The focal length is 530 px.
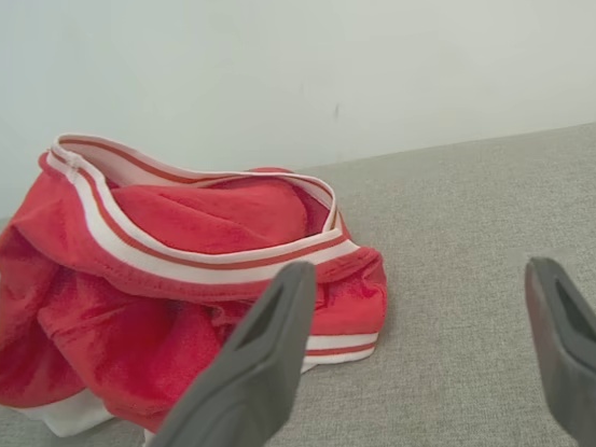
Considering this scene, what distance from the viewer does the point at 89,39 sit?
679mm

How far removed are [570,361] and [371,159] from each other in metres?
0.433

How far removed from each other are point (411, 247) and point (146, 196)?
0.541 feet

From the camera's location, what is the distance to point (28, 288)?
0.824 ft

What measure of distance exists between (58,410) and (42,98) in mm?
536

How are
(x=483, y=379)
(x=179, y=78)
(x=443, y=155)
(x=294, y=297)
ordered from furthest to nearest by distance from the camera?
(x=179, y=78) → (x=443, y=155) → (x=483, y=379) → (x=294, y=297)

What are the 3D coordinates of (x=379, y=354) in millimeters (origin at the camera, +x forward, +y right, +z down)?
(270, 42, 68)

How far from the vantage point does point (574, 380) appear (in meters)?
0.071

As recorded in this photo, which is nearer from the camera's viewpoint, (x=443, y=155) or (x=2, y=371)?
(x=2, y=371)

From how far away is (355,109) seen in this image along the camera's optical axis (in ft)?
2.110

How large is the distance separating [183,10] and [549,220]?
1.575 ft

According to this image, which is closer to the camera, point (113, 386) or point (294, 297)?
point (294, 297)

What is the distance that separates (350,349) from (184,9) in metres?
0.494

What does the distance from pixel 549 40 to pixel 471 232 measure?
34.0 centimetres

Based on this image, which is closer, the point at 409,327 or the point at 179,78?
the point at 409,327

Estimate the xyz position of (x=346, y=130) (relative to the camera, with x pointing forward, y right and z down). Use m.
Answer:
(0.660, 0.061, -0.114)

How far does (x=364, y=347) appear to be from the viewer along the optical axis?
0.267m

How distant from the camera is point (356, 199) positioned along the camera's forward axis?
0.420m

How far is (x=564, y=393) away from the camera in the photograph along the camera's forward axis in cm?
7.5

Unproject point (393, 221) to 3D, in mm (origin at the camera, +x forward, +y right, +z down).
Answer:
(373, 68, -3)

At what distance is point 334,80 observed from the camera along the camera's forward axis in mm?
632

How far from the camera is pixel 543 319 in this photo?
0.087m

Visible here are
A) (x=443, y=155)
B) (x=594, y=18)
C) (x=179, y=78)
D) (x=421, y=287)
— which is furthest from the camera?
(x=179, y=78)
